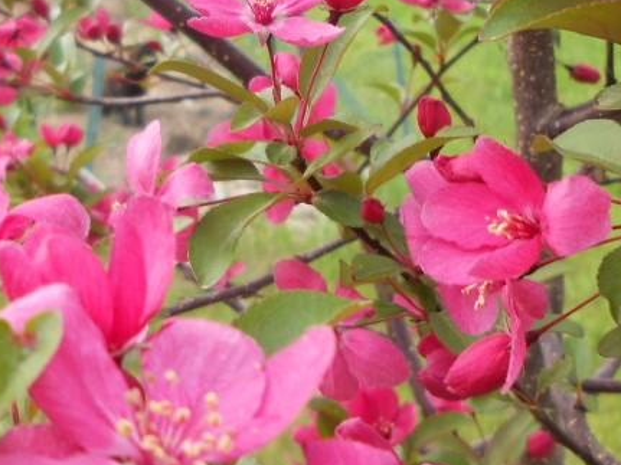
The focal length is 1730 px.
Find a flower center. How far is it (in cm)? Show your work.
Location: (176, 435)
Endpoints: (120, 419), (232, 458)
Apparent size = √((232 - 120)² + (458 - 419)²) = 119 px
True size ≈ 1.3 cm
Distance from the camera = focal length × true size / apparent size = 1730 × 1.3 / 119 = 18.9 cm
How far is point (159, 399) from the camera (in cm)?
19.8
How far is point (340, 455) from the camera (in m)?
0.19
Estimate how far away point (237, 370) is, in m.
0.20
